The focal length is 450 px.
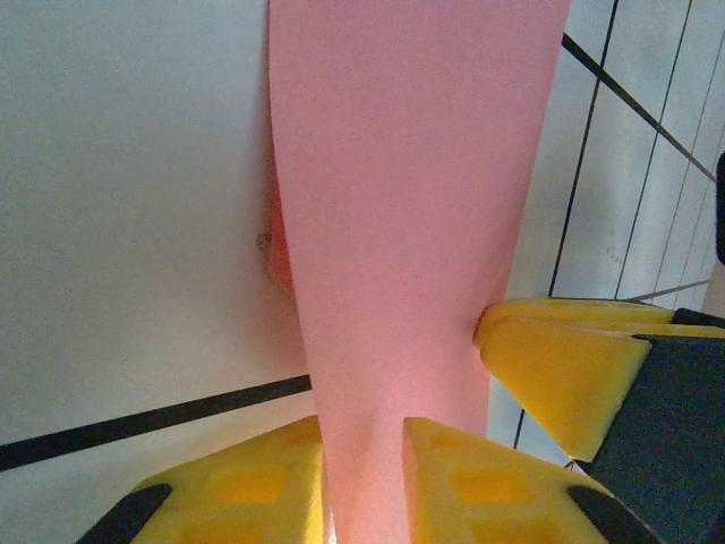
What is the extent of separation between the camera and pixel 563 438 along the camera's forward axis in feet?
0.360

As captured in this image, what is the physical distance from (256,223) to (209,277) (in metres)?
0.013

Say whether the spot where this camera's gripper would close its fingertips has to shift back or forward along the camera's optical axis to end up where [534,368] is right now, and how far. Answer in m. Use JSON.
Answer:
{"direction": "forward", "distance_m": 0.026}

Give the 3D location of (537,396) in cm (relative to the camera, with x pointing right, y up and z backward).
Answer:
(4.6, -3.2, -11.7)

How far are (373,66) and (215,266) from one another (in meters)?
0.051

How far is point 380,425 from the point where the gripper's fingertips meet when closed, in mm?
26

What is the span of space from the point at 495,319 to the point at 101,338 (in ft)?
0.347

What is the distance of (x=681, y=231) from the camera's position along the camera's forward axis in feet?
1.144

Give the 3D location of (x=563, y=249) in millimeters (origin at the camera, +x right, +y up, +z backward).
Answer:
(84, 10, -185)

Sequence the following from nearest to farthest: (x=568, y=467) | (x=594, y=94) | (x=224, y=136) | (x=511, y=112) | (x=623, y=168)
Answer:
(x=224, y=136) < (x=511, y=112) < (x=594, y=94) < (x=623, y=168) < (x=568, y=467)

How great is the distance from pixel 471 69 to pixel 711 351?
8.7 centimetres

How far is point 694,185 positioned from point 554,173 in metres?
0.269

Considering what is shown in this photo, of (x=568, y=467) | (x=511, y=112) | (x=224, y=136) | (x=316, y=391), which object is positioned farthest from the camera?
(x=568, y=467)

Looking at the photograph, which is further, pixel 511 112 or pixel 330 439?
pixel 511 112

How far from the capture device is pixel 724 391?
10.1 centimetres

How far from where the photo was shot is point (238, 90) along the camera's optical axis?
7.2 centimetres

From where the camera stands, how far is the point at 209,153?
7.1 centimetres

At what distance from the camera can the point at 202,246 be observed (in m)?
0.074

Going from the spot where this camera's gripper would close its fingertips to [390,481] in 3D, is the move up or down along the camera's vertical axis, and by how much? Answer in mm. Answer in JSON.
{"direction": "down", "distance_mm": 25}

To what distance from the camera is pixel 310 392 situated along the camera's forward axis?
3.92 inches

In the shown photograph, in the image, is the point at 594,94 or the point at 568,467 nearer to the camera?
the point at 594,94

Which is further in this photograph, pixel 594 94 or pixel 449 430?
pixel 594 94

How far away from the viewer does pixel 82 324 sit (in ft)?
0.208

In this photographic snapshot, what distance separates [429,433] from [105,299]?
5.8 cm

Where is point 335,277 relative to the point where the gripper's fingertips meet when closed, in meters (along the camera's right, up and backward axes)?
(-0.007, 0.034, -0.002)

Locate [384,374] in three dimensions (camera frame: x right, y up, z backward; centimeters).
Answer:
(0.6, -2.6, -11.6)

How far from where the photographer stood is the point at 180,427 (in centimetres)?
7.9
